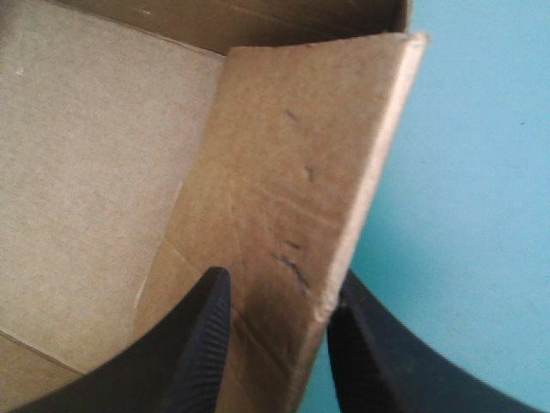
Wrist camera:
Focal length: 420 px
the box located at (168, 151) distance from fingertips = 11.2 cm.
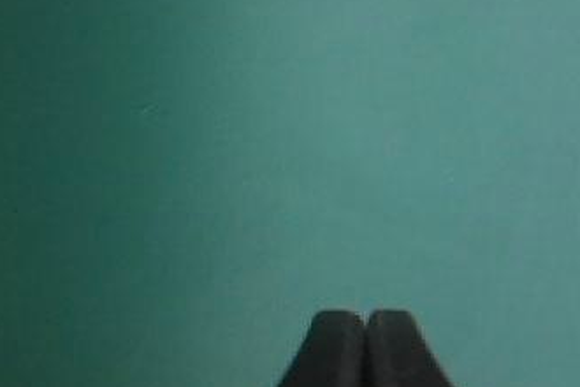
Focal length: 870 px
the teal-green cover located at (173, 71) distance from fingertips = 31.8 cm.
